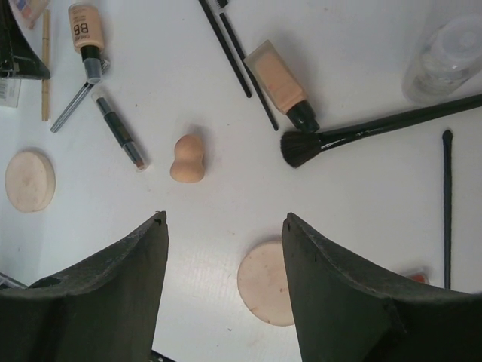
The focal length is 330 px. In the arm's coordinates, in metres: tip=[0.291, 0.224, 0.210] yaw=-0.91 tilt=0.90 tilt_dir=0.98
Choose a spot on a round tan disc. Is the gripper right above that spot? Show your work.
Round tan disc: at (262, 279)
Going straight down, the gripper lands at: (299, 188)
Offset right in the picture ≈ -0.034 m
Offset up in the picture ≈ -0.096 m
Picture right, in the arm's axes = (cos(yaw), sin(yaw)) = (cos(-0.91), sin(-0.91)) = (0.614, -0.790)
Picture up, in the arm's axes = (-sin(yaw), cos(yaw)) = (0.790, 0.614)
Move = offset right × picture right + offset up × picture up = -0.034 × (0.614, -0.790) + (-0.096) × (0.790, 0.614) = (-0.097, -0.032) m
Target = tip + move = (0.291, 0.224) + (-0.097, -0.032) = (0.194, 0.192) m
Length of the move = √((-0.097)² + (-0.032)²) = 0.102 m
Lined up (within 0.02 m)? 0.102 ≥ 0.02, so no
